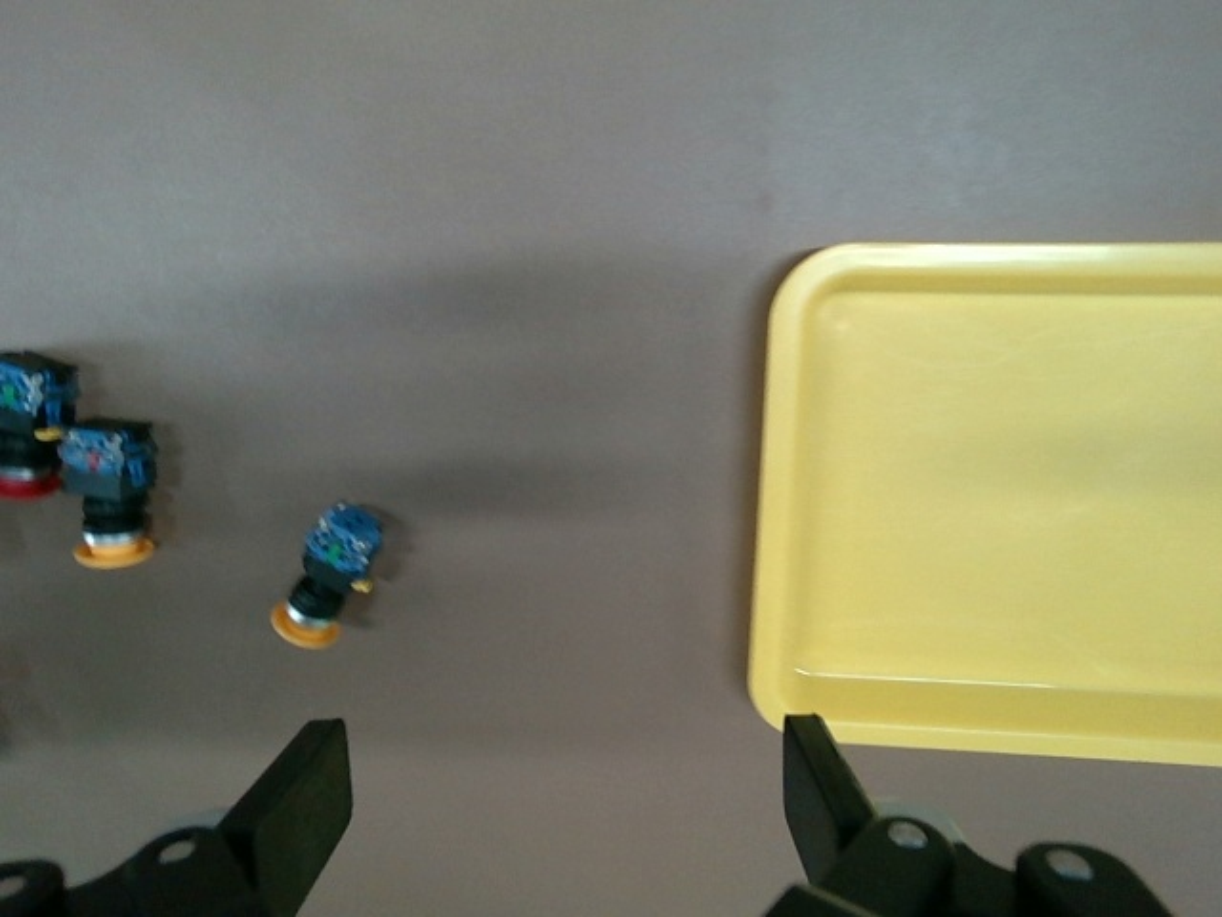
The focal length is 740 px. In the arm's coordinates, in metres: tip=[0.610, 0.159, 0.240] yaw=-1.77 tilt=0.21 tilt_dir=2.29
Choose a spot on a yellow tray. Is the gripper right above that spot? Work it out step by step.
Yellow tray: pixel (990, 558)
Spot straight below the gripper: (648, 448)
Gap right in the picture ≈ 0.181 m
Gap up in the picture ≈ -0.057 m
Picture right, in the arm's axes = (cos(yaw), sin(yaw)) = (cos(-1.77), sin(-1.77)) = (-0.198, -0.980)
Picture up, in the arm's axes = (-sin(yaw), cos(yaw)) = (0.980, -0.198)
Move = gap right × picture right + gap up × picture up = 0.181 × (-0.198, -0.980) + (-0.057) × (0.980, -0.198) = (-0.092, -0.166) m
Goal = tip + move = (0.610, 0.159) + (-0.092, -0.166) = (0.518, -0.007) m
Length of the move = √((-0.092)² + (-0.166)²) = 0.190 m
Lined up (within 0.02 m)? 0.190 ≥ 0.02, so no
